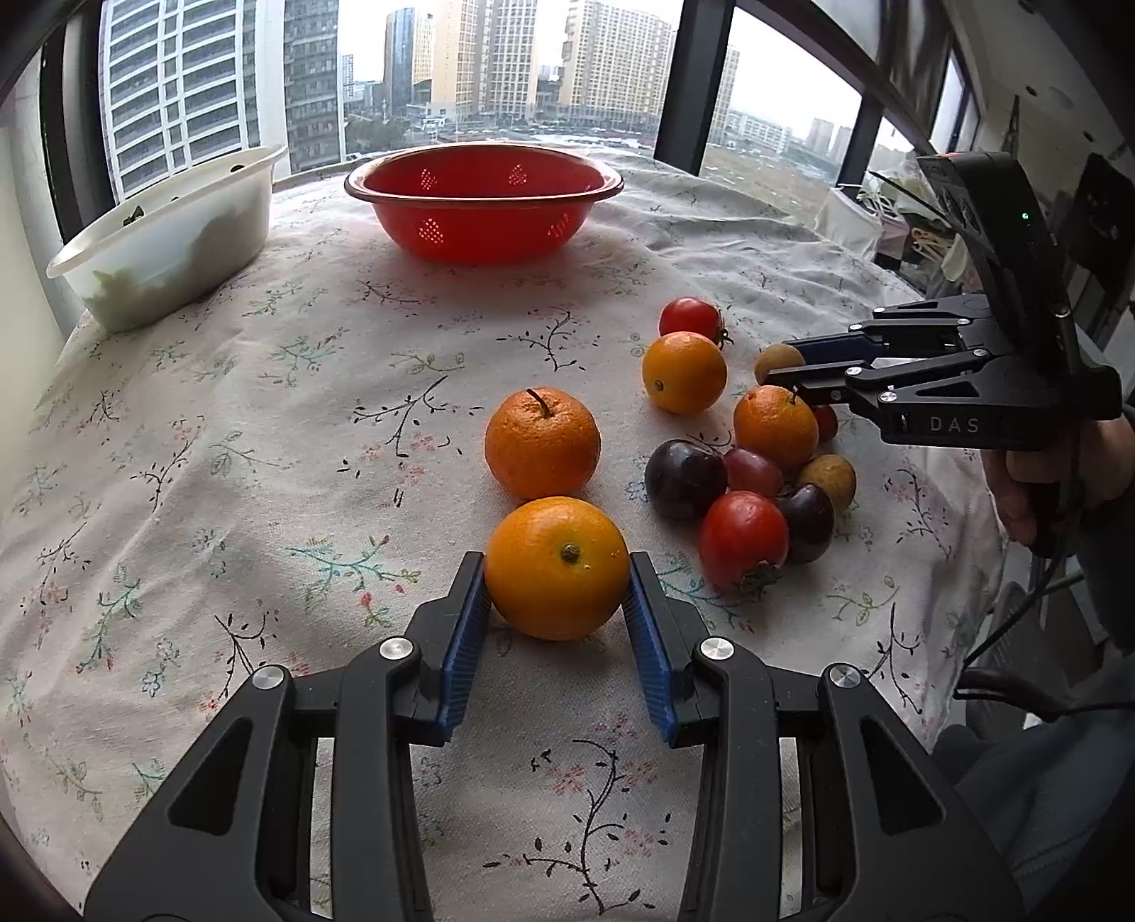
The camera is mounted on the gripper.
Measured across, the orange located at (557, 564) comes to 0.039m.
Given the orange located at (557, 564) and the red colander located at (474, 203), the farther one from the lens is the red colander.
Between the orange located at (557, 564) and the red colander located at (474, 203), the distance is 0.220m.
